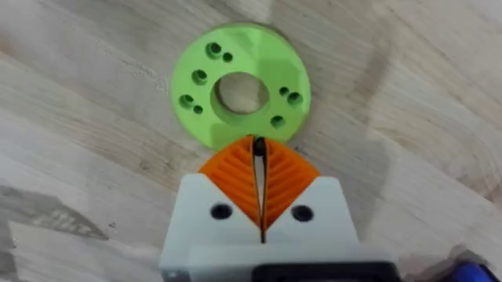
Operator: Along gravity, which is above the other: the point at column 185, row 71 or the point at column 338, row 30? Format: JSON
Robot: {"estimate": "point at column 185, row 71"}
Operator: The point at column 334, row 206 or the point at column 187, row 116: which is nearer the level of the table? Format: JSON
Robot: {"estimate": "point at column 187, row 116"}
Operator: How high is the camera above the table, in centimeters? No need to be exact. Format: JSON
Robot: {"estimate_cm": 19}
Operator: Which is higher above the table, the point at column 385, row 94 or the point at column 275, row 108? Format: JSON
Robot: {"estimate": "point at column 275, row 108"}
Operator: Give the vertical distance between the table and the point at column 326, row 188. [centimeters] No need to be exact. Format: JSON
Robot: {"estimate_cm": 11}
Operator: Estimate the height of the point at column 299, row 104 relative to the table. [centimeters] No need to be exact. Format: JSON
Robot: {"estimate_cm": 3}
